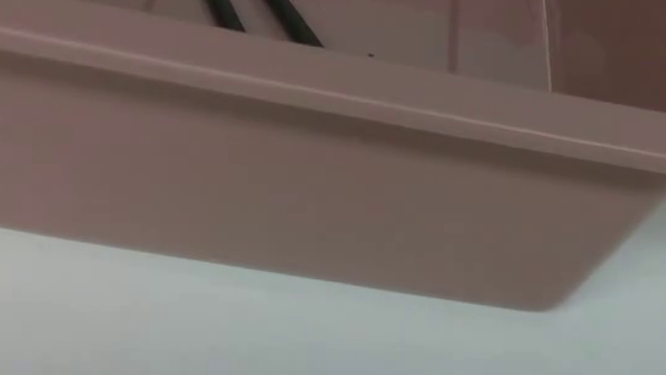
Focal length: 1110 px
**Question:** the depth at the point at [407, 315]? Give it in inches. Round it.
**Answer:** 11

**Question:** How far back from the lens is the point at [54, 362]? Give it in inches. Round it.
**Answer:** 10

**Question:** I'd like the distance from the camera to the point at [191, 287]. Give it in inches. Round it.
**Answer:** 11

